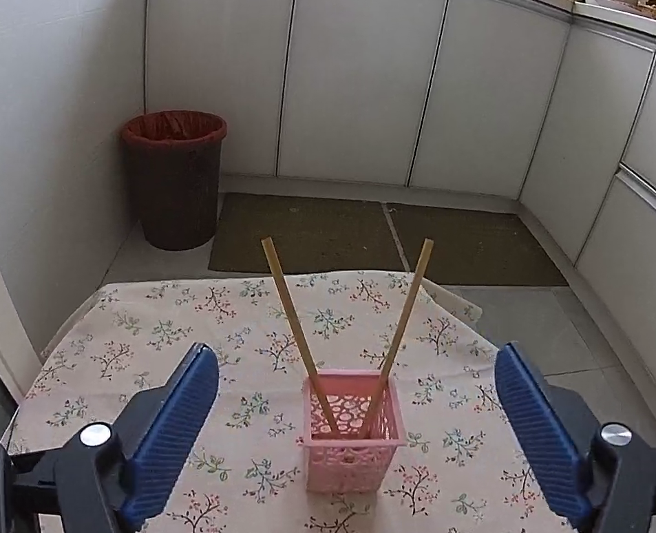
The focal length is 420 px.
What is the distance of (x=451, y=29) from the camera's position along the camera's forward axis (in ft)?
3.23

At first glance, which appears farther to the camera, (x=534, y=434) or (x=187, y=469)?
(x=187, y=469)

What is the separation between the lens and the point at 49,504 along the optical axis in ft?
0.20

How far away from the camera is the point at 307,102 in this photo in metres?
1.10

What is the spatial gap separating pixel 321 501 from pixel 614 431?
0.34 m

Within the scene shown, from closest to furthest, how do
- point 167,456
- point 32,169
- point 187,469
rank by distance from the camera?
point 167,456 < point 187,469 < point 32,169

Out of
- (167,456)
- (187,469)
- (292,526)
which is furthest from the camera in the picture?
(187,469)

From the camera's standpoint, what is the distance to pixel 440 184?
4.249 feet

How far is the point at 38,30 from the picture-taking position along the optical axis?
475mm

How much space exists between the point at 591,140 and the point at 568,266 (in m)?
0.38

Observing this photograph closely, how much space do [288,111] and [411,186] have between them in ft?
1.49

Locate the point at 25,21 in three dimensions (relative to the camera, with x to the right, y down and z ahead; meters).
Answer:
(-0.462, -0.350, 0.431)

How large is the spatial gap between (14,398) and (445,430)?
0.48 metres

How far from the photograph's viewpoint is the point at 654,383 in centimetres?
70.5

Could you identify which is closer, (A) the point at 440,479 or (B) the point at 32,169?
(A) the point at 440,479

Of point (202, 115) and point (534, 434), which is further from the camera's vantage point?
point (202, 115)

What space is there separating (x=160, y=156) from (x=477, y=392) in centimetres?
77.8

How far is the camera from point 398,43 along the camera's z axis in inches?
39.72

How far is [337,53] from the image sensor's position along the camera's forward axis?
1.02m

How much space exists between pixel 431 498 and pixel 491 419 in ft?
0.41

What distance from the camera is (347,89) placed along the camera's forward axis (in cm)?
108.4

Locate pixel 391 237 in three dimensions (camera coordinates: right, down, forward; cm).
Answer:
(18.0, -8.1, 119.9)

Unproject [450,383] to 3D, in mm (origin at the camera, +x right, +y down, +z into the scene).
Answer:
(143, 140, 477)
